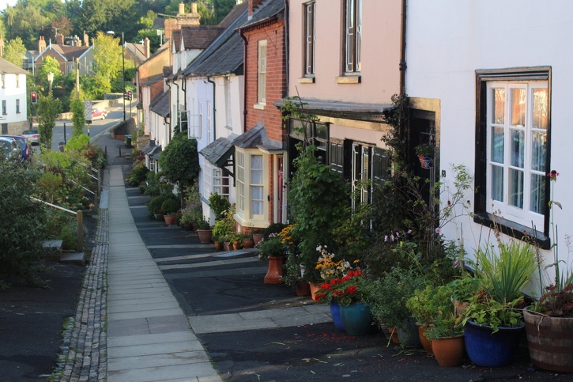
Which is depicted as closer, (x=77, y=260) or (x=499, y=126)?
(x=499, y=126)

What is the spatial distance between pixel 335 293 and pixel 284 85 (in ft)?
28.7

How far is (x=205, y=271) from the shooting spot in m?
16.0

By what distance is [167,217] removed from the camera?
103 ft

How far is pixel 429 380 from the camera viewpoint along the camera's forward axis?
674 centimetres

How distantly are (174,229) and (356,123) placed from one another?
732 inches

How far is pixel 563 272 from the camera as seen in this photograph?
681 centimetres

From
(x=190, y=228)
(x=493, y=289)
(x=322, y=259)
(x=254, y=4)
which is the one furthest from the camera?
(x=190, y=228)

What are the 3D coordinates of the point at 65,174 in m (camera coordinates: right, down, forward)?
(-8.98, -0.68, 29.09)

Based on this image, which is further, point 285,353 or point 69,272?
point 69,272

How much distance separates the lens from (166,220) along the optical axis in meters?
31.6

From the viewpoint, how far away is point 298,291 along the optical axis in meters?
12.2

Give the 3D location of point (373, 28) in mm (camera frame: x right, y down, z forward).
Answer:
(1391, -2606, 11451)

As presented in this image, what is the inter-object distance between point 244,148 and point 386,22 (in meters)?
8.36

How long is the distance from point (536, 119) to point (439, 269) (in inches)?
87.9

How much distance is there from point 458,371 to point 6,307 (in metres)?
6.73

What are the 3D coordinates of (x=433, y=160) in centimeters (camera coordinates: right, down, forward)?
(198, -40, 964)

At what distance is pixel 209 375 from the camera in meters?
7.88

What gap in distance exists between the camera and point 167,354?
881 centimetres

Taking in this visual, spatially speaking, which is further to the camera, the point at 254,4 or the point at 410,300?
the point at 254,4

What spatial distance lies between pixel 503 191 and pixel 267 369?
327 centimetres

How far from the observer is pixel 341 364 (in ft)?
25.6

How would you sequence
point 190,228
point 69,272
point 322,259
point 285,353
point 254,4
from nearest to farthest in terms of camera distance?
point 285,353, point 322,259, point 69,272, point 254,4, point 190,228
